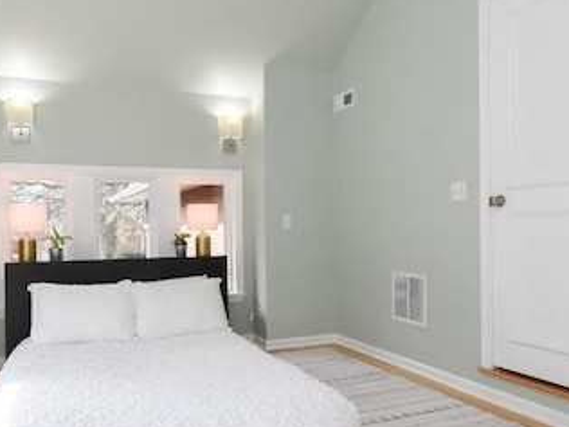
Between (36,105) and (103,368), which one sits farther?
(36,105)

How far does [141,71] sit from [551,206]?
3126 mm

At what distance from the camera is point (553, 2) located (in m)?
2.91

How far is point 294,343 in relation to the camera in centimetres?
452

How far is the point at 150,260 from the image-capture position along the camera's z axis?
4.18 meters

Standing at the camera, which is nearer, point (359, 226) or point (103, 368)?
point (103, 368)

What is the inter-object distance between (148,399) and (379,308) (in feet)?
7.95

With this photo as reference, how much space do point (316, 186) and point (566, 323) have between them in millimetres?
2367

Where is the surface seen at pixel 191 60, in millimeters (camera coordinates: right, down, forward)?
(-774, -1247, 4254)

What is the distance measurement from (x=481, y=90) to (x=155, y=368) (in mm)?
2528

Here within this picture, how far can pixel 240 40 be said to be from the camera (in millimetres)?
4203

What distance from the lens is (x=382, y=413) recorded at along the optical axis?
3.01 m

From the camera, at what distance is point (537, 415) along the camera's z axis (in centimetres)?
295

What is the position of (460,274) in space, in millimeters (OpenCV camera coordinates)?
(1134, 406, 3497)

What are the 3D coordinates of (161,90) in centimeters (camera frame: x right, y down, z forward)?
(-108, -105, 446)

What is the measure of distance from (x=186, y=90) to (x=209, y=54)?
1.47 ft

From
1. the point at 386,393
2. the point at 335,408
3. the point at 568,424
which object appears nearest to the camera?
the point at 335,408

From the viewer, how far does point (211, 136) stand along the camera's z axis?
465cm

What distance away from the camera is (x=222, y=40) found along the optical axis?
13.7 feet

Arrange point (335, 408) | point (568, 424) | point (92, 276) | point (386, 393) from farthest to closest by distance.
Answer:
point (92, 276), point (386, 393), point (568, 424), point (335, 408)

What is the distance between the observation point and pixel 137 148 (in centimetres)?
437

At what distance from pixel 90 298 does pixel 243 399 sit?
162 centimetres

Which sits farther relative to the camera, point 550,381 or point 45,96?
point 45,96
